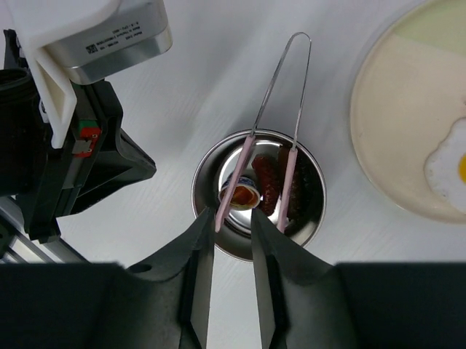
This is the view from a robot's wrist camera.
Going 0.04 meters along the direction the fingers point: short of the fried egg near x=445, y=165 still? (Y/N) Y.
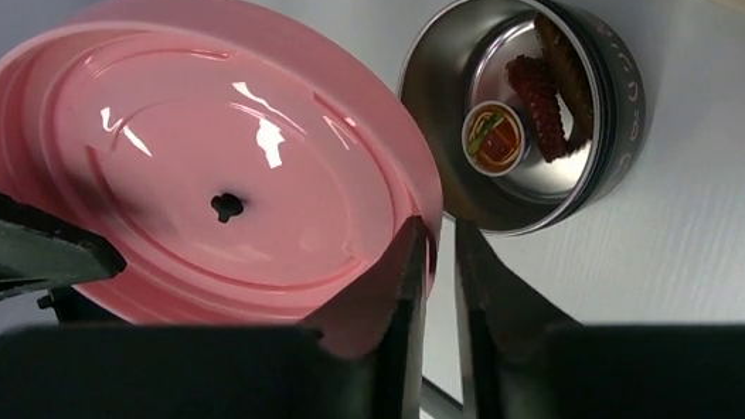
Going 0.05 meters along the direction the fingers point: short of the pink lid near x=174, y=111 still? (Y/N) N.
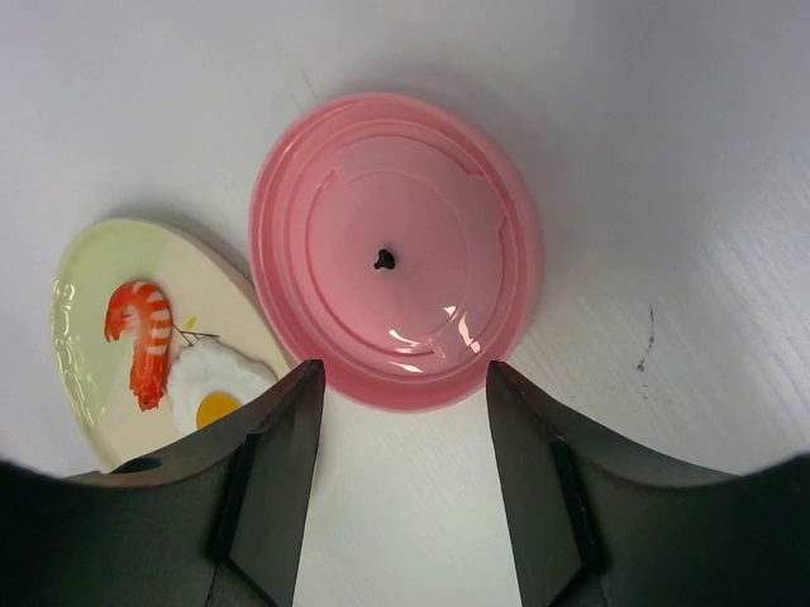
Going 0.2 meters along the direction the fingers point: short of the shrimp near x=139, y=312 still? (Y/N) N.
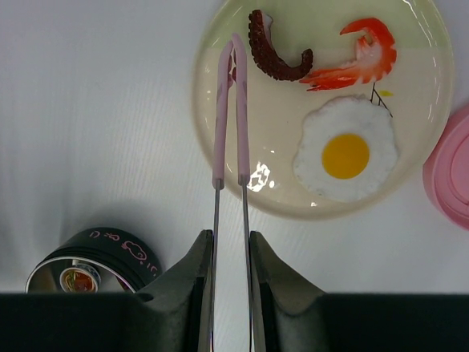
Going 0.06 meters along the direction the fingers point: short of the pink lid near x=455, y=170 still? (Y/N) Y.
